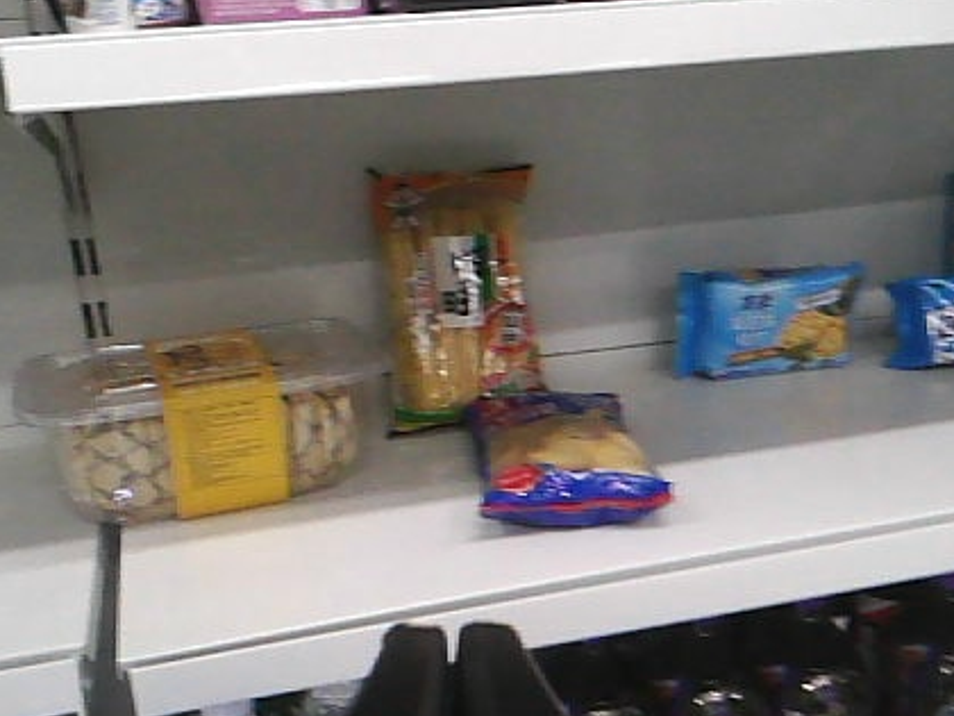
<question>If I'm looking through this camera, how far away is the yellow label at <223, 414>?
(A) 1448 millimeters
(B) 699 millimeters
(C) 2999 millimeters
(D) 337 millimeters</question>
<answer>B</answer>
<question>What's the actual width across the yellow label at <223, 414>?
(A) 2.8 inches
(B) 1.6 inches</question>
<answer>A</answer>
